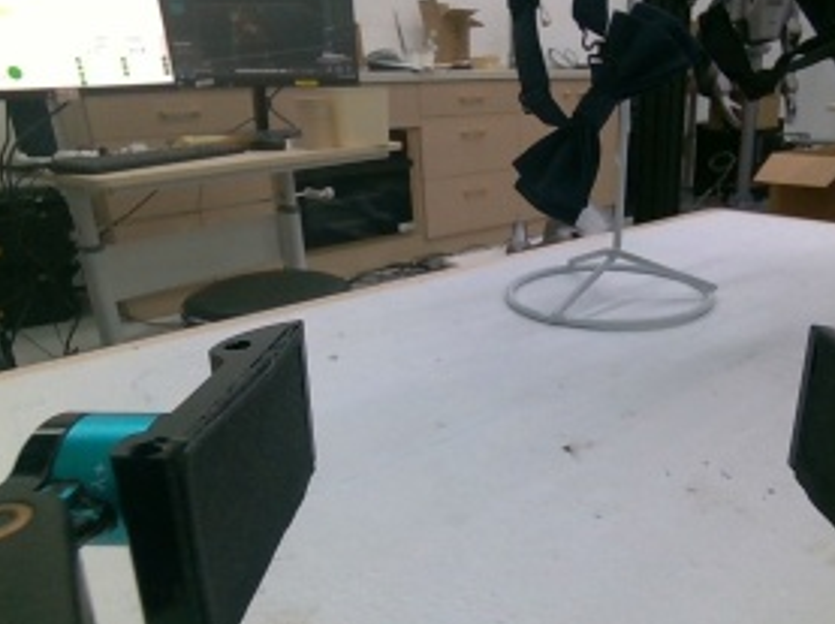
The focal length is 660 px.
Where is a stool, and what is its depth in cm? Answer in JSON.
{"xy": [233, 296], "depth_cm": 119.9}
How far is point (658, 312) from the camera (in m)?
0.404
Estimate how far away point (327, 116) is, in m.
1.588
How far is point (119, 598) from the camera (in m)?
0.184
